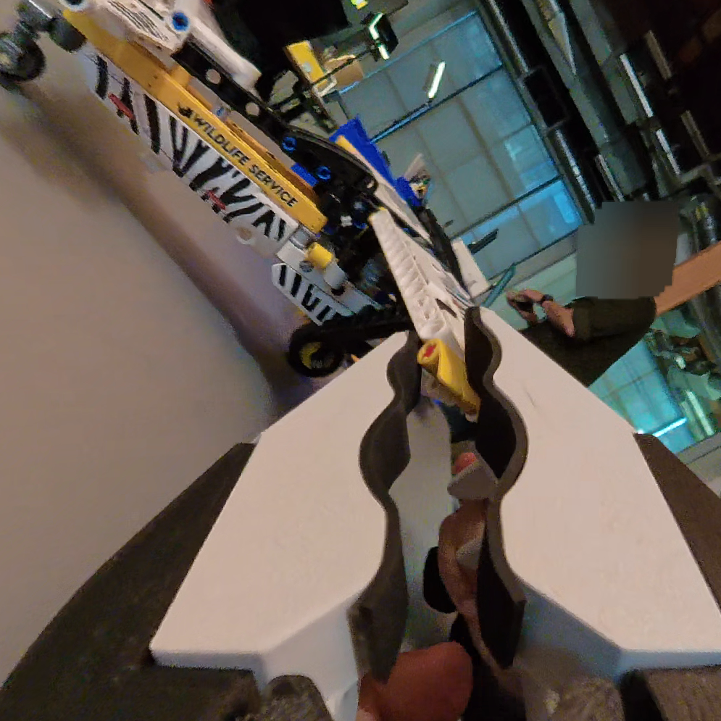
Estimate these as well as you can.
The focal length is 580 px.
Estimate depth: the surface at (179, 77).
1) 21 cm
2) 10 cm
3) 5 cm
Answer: 1
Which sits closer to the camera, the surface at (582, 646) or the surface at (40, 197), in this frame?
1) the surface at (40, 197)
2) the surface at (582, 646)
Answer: 2
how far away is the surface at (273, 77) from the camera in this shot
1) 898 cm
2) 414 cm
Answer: 2
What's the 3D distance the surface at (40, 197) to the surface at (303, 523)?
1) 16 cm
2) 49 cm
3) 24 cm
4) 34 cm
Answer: 1
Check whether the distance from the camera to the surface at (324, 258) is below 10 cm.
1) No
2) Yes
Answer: 1
